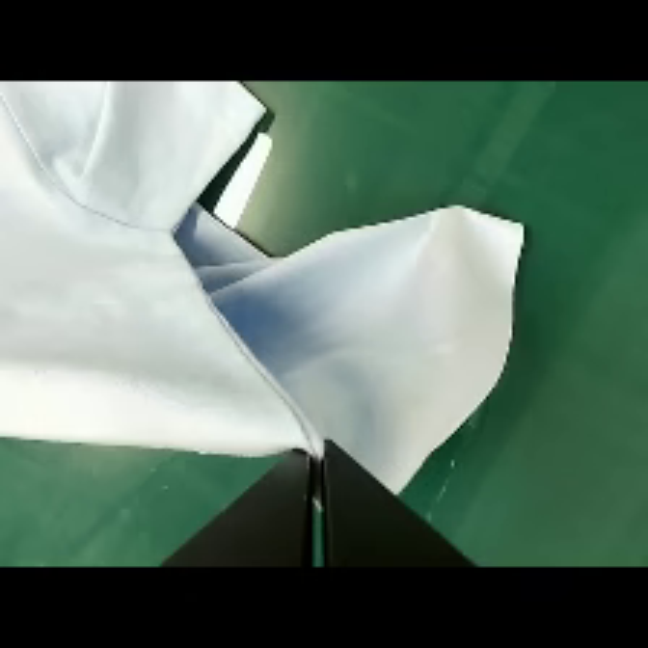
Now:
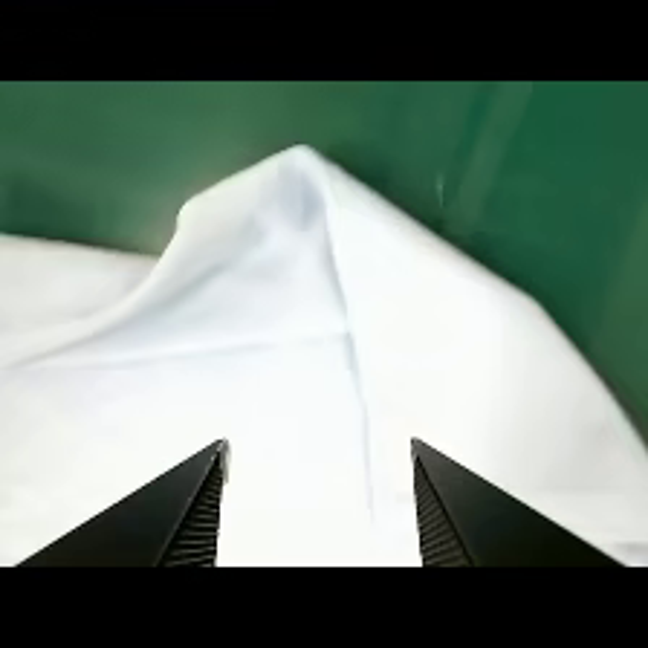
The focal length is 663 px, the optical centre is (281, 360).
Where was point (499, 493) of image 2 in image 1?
on the gripper
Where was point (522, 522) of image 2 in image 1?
on the gripper
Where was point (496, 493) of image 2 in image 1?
on the gripper
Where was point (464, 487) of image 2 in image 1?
on the gripper
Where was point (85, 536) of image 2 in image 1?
on the gripper
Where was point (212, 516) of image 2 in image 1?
on the gripper
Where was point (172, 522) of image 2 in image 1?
on the gripper
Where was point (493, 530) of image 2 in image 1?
on the gripper
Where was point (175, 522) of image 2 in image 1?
on the gripper
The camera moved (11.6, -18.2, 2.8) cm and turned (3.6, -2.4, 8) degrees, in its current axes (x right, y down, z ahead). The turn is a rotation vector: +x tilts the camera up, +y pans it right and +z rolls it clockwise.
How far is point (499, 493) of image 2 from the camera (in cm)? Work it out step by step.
Same point in image 1: it moves with the camera, so can't triangulate
Depth by eye ≈ 13.6 cm
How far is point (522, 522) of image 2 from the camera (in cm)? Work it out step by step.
Same point in image 1: it moves with the camera, so can't triangulate
Depth by eye ≈ 12.2 cm
